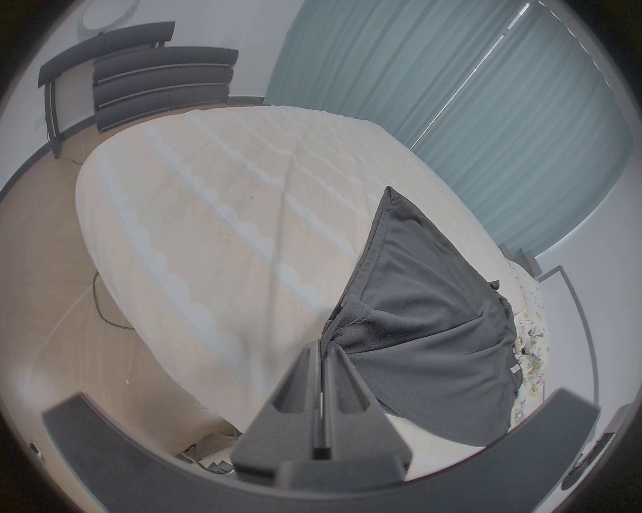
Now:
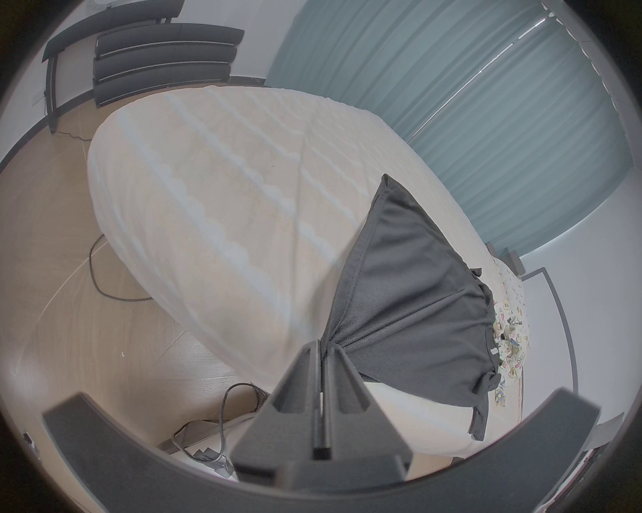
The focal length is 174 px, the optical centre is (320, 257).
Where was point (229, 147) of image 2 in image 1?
[201, 180]
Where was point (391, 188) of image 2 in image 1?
[395, 204]
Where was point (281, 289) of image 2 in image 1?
[254, 357]
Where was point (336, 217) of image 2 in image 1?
[328, 252]
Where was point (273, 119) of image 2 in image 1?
[257, 140]
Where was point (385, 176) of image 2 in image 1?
[388, 189]
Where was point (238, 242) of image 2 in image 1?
[203, 302]
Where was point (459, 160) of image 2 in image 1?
[466, 163]
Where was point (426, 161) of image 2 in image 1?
[432, 167]
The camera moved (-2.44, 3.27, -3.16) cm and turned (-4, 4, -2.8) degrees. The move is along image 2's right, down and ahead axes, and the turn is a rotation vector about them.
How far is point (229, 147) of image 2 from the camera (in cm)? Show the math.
In image 1: (201, 180)
Lens distortion: too large to triangulate
Estimated depth ≈ 17.2 cm
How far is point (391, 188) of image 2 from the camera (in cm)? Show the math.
In image 1: (395, 204)
Lens distortion: too large to triangulate
Estimated depth ≈ 32.3 cm
